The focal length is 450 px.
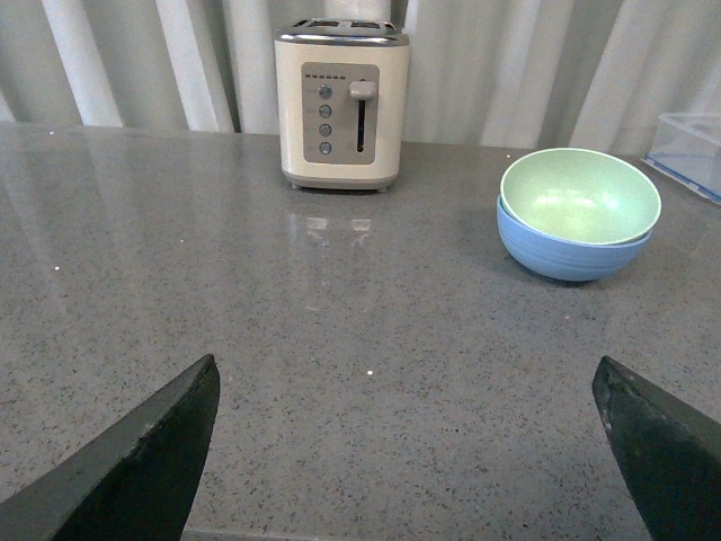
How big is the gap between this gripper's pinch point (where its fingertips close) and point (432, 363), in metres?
0.224

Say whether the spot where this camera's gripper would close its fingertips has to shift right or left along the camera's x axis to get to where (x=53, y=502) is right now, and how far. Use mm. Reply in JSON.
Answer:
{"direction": "left", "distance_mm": 50}

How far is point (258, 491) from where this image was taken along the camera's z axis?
23.0 centimetres

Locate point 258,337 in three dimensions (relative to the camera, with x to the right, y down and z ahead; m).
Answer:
(-0.076, 0.045, 0.335)

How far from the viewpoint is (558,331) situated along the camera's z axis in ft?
1.166

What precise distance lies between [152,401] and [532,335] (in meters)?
0.321

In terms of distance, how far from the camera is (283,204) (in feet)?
1.797

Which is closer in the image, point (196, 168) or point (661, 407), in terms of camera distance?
point (661, 407)

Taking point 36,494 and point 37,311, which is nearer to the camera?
point 36,494

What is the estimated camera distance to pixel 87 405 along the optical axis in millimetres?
274

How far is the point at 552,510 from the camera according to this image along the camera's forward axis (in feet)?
0.749

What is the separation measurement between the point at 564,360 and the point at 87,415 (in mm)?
320

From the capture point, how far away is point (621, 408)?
9.1 cm

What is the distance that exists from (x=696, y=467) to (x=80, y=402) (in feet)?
1.010

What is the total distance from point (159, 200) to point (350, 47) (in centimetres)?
28.8

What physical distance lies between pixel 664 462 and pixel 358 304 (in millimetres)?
301

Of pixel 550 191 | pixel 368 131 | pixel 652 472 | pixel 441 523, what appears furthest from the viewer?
pixel 368 131

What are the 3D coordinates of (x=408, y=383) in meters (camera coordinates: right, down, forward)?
(0.032, 0.071, 0.301)

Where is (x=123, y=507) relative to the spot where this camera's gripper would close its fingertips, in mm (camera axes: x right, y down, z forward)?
(-44, 13, -36)

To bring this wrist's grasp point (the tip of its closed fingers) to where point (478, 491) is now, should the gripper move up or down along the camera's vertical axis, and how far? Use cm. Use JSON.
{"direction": "down", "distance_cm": 9.2}

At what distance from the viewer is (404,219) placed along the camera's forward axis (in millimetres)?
525

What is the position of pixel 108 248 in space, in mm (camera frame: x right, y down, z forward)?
(-249, -28, 442)

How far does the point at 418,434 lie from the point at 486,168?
0.536m

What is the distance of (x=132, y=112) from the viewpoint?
808 mm

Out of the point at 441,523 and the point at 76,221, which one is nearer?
the point at 441,523

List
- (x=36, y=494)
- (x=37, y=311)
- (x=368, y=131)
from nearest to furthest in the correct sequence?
1. (x=36, y=494)
2. (x=37, y=311)
3. (x=368, y=131)

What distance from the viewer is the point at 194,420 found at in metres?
0.086
